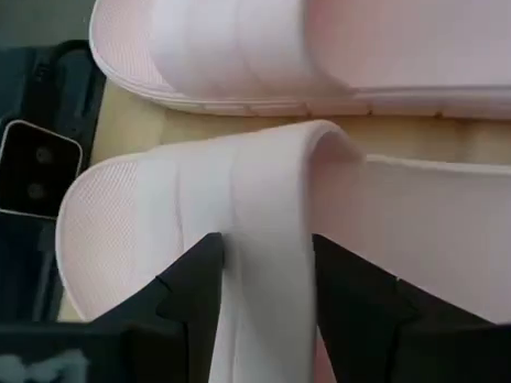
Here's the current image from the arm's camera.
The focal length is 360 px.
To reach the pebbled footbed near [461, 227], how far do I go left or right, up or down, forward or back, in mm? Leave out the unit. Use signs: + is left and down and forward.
-69, -1, 12

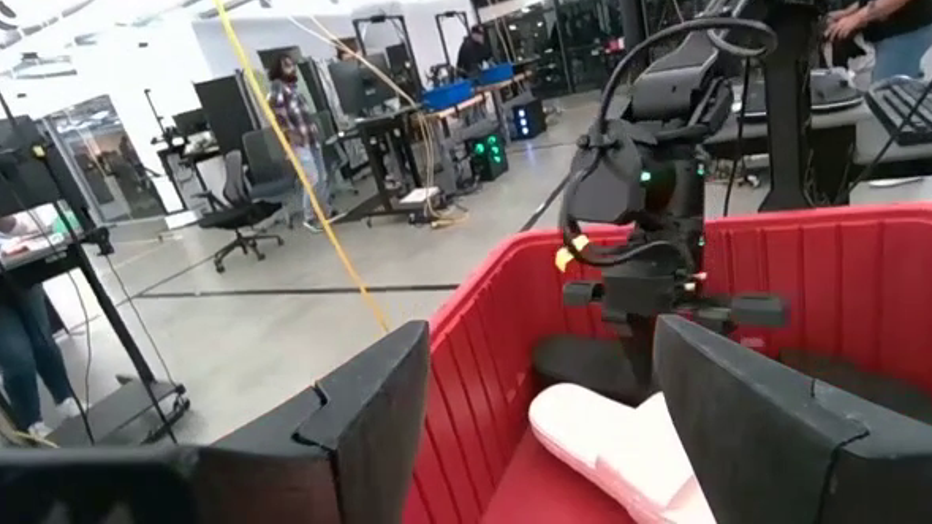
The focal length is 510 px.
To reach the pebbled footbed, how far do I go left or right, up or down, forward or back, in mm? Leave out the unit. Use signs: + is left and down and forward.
-100, 265, 271

